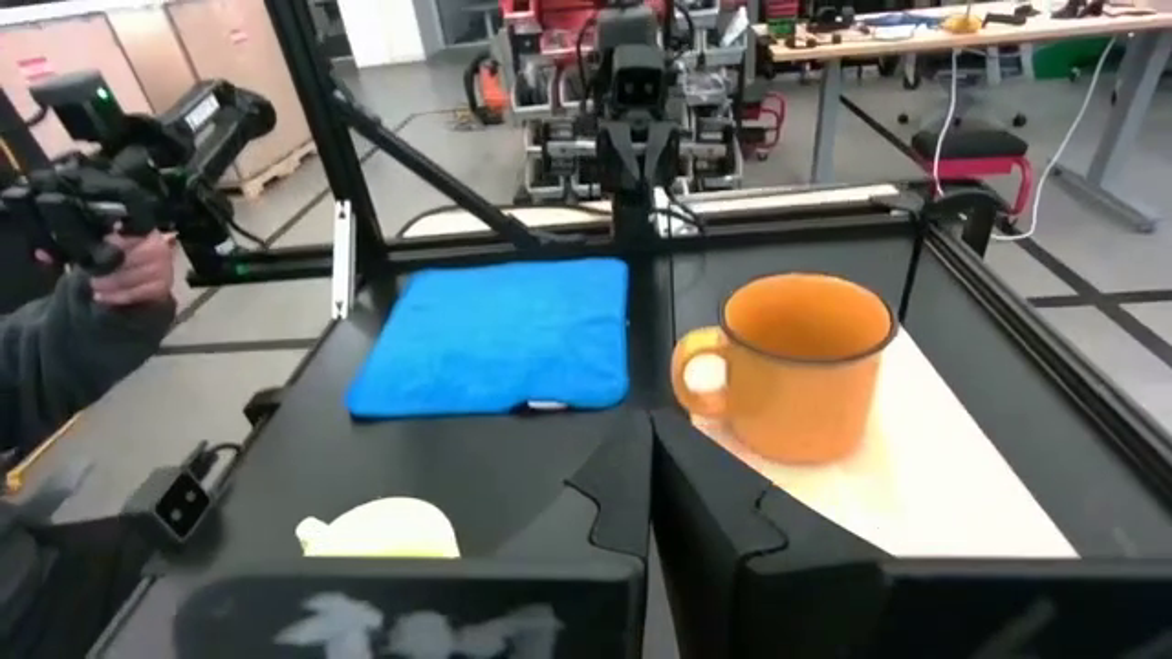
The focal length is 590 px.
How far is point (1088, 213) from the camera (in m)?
2.56
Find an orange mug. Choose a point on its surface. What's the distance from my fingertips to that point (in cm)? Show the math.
Where the fingertips would meet: pixel (645, 433), depth ≈ 10.9 cm
Orange mug: pixel (803, 335), depth ≈ 43.1 cm
Forward = object depth - fingertip depth = 43.1 - 10.9 = 32.2 cm
Right of the fingertips ≈ 14.6 cm
Down from the fingertips ≈ -1.6 cm
Straight-line distance = √(forward² + right² + down²) = √(32.2² + 14.6² + (-1.6)²) = 35.4 cm
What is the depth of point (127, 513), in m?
0.42
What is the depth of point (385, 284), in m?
0.76
